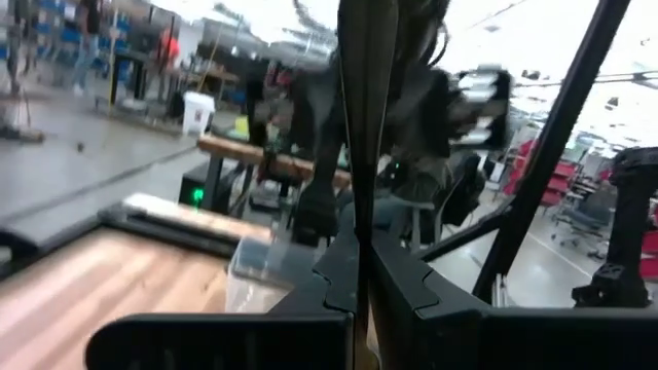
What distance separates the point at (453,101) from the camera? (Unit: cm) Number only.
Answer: 22.7
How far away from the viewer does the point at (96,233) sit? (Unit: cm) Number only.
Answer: 58.1
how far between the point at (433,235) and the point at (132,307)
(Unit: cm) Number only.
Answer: 167.3
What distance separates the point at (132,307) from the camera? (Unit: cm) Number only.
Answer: 44.4
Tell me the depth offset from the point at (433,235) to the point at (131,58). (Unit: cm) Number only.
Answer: 298.2
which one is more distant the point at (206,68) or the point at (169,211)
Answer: point at (206,68)
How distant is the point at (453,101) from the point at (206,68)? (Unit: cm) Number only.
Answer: 536.9
